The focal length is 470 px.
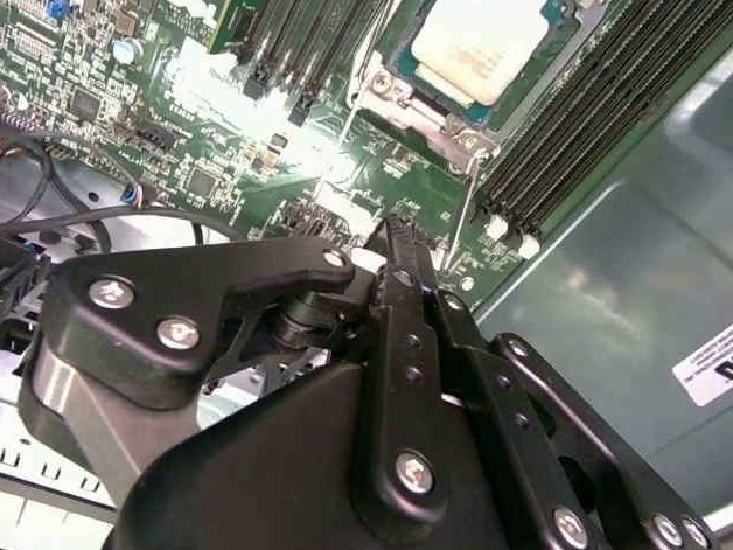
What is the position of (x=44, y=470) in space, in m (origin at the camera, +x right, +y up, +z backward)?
(-0.156, -0.095, -0.223)

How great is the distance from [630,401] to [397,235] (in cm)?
9.8

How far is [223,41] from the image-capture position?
0.540ft

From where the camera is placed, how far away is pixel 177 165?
22.0cm

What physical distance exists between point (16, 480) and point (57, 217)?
13.3 cm

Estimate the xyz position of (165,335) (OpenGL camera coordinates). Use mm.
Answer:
(-29, -9, -67)

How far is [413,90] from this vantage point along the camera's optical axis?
0.197m

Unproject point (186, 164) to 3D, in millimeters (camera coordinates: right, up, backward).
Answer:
(-86, 53, -220)

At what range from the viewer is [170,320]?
0.231 feet

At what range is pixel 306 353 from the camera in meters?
0.113

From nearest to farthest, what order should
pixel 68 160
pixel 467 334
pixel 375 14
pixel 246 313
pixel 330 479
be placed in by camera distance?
pixel 330 479 → pixel 246 313 → pixel 467 334 → pixel 375 14 → pixel 68 160

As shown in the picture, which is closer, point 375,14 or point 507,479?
point 507,479

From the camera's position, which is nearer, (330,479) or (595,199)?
(330,479)

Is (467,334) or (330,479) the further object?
(467,334)

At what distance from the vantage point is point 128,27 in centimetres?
18.3

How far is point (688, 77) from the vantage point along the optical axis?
193 millimetres

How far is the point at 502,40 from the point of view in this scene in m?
0.181

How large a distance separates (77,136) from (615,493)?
245mm

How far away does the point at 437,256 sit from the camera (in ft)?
0.812

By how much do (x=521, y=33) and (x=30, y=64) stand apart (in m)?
0.205

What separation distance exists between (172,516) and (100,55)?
208 mm

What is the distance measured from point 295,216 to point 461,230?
0.085m

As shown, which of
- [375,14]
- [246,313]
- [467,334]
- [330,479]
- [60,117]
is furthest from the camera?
[60,117]
